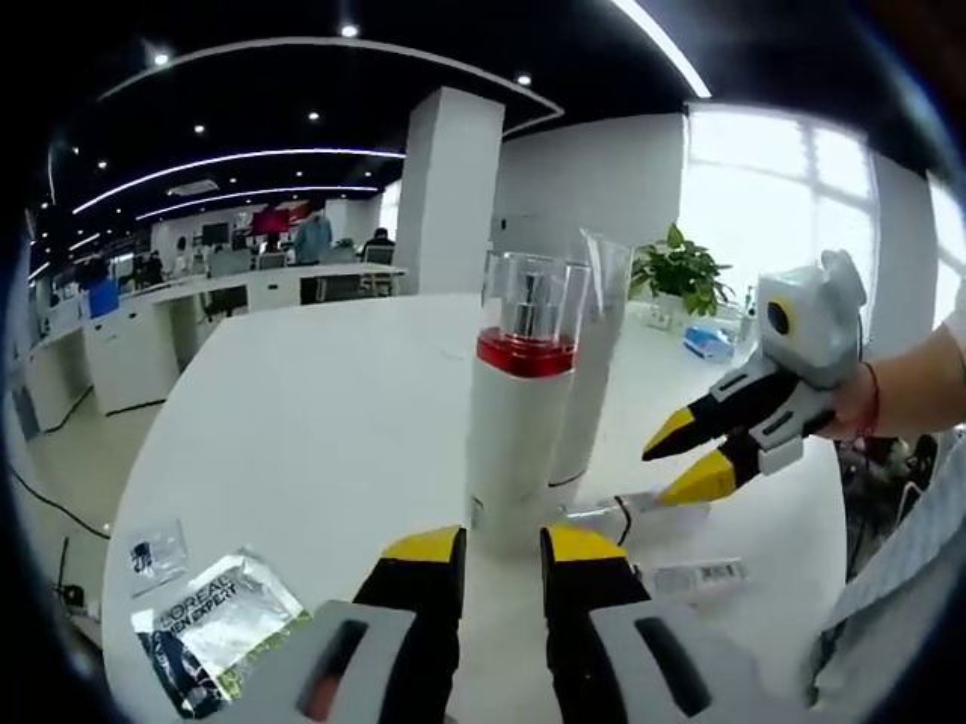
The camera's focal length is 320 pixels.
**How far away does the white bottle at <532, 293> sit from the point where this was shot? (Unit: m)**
Approximately 0.125 metres.

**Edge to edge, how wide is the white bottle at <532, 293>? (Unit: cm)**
Approximately 4.3 centimetres.

